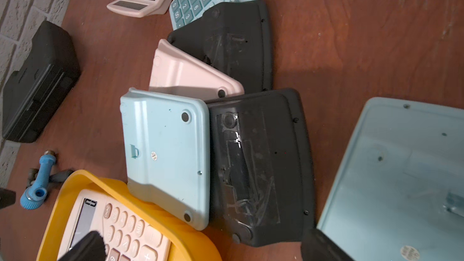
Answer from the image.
[request] In which direction and by how much should the end effector translate sideways to align with the black face-down calculator at pixel 260,165? Tell me briefly.
[reply] From here, 4.2 cm to the right.
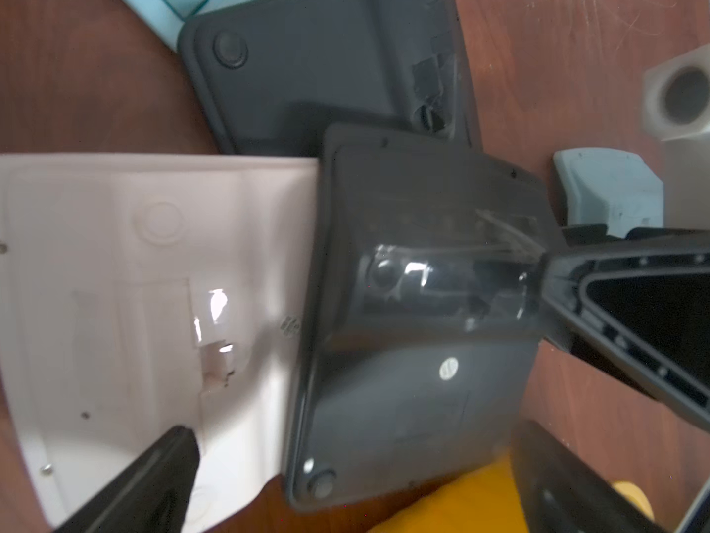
[request] In which direction and by how much should the end effector translate sideways to align with the white calculator at pixel 119,298? Tell me briefly.
[reply] From here, 6.7 cm to the left.
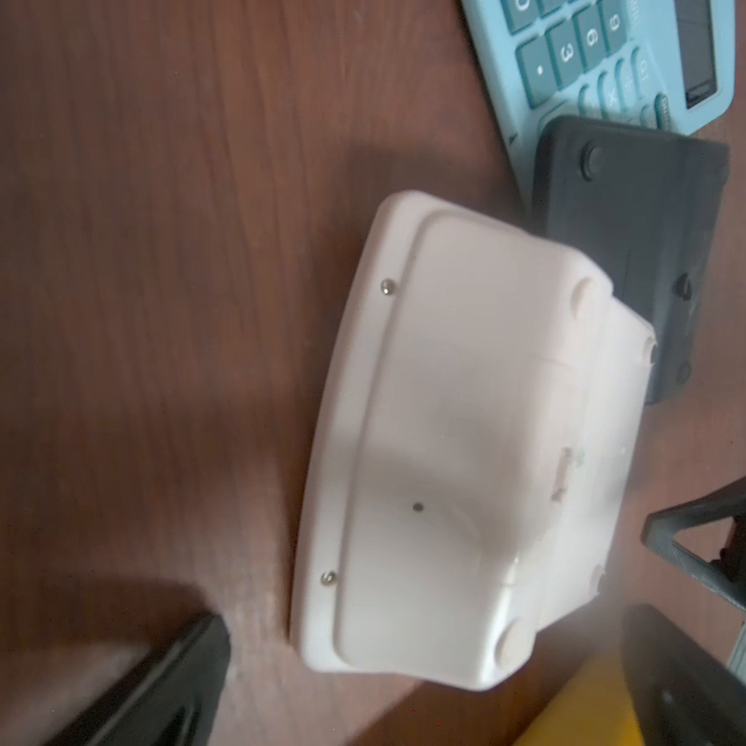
[request] In which direction and by how much should the end effector translate sideways to align with the teal calculator at pixel 603,57? Tell me briefly.
[reply] From here, 6.9 cm to the right.
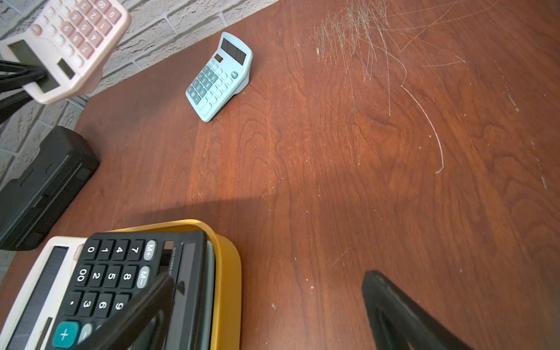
[request] In which direction and by how much should the end effector translate sideways to align with the box at pixel 226,272? Tell me briefly.
[reply] From here, 4.3 cm to the left.
